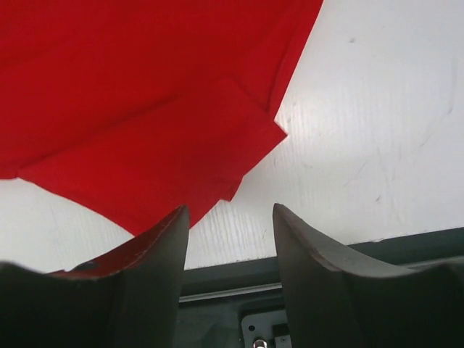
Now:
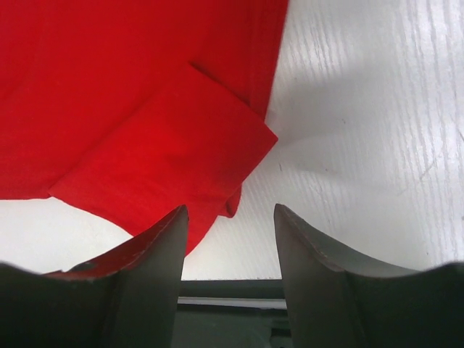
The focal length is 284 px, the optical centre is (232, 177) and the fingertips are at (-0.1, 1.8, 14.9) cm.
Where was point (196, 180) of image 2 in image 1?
[208, 166]
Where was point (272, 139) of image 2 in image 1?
[280, 137]
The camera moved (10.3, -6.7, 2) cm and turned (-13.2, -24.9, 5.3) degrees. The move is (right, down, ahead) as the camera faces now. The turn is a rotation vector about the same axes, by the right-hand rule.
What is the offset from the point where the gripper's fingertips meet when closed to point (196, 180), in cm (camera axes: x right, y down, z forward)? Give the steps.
In image 1: (208, 166)
Lens distortion: small
Without the rotation = (208, 166) rotated by (13.2, 24.9, -5.3) degrees = (333, 91)
Shift in x = 333 - 196 = 137 px
Pixels from centre = 333 - 232 = 101 px
Depth = (focal length * move right - pixels from centre * move ahead) / shift = (284 * 10.3 - 101 * 2) / 137 = (2925.2 - 202) / 137 = 2723.2 / 137 = 19.9 cm
Right of the camera = (x - centre x) * depth / focal length = (196 - 232) * 19.9 / 284 = -2.5 cm
Down from the camera = (y - centre y) * depth / focal length = (180 - 177) * 19.9 / 284 = 0.2 cm
Offset = (right, down, depth) - fingertips = (-2.5, 0.2, 19.9) - (-0.1, 1.8, 14.9) = (-2.4, -1.6, 5.0) cm
Would the fingertips close on that exact spot? no
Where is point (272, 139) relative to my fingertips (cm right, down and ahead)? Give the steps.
In image 1: (280, 137)
Lens distortion: small
Without the rotation = (280, 137) rotated by (13.2, 24.9, -5.3) degrees = (428, 37)
Shift in x = 428 - 272 = 156 px
Pixels from centre = 428 - 232 = 196 px
Depth = (focal length * move right - pixels from centre * move ahead) / shift = (284 * 10.3 - 196 * 2) / 156 = (2925.2 - 392) / 156 = 2533.2 / 156 = 16.2 cm
Right of the camera = (x - centre x) * depth / focal length = (272 - 232) * 16.2 / 284 = 2.3 cm
Down from the camera = (y - centre y) * depth / focal length = (139 - 177) * 16.2 / 284 = -2.2 cm
Offset = (right, down, depth) - fingertips = (2.3, -2.2, 16.2) - (-0.1, 1.8, 14.9) = (2.4, -4.0, 1.3) cm
Would the fingertips close on that exact spot? no
